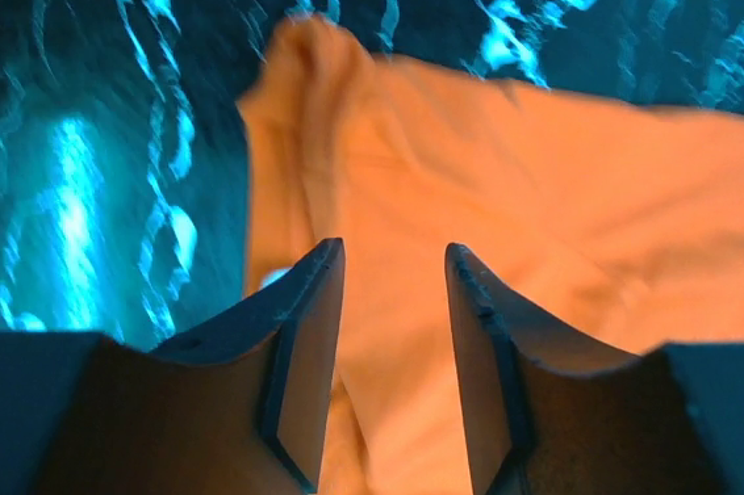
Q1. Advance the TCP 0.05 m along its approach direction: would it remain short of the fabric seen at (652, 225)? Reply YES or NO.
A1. YES.

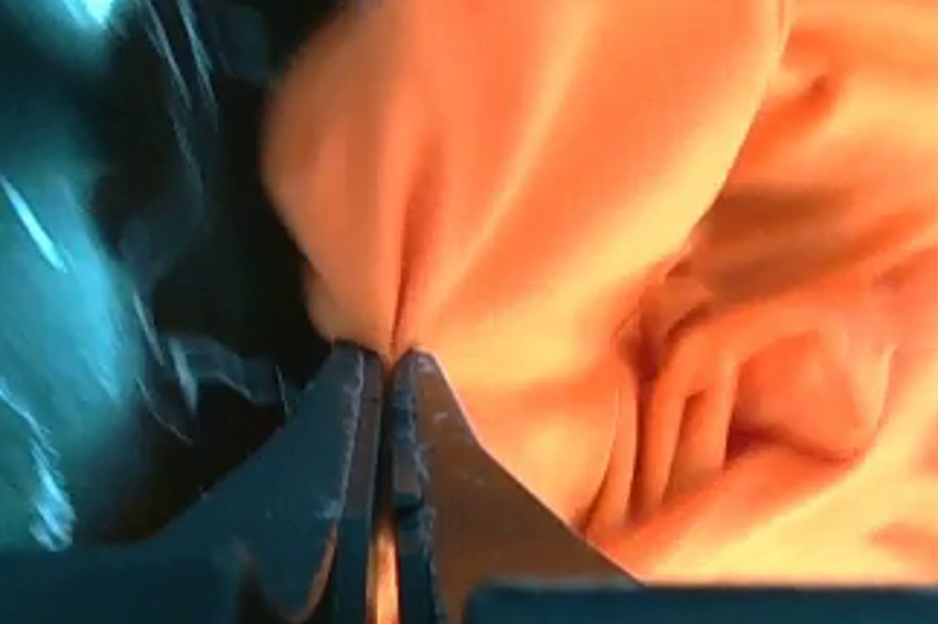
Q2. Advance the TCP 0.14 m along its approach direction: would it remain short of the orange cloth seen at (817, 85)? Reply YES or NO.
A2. NO.

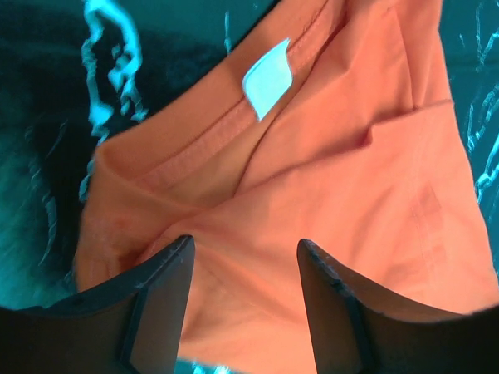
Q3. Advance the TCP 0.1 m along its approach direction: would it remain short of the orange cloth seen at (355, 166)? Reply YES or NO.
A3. NO.

